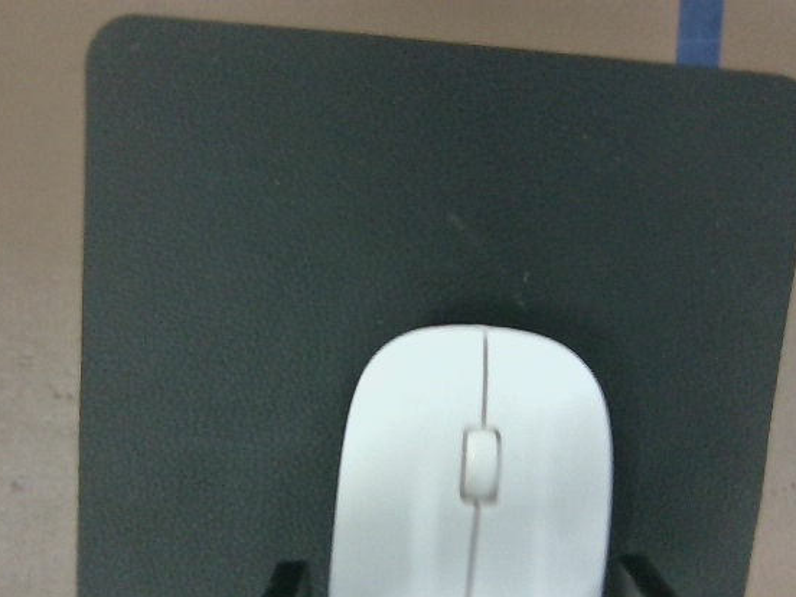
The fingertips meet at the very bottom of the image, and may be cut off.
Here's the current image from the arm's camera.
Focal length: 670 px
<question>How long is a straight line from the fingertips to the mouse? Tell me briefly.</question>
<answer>Straight-line range from the fingertips to the mouse: 39 millimeters.</answer>
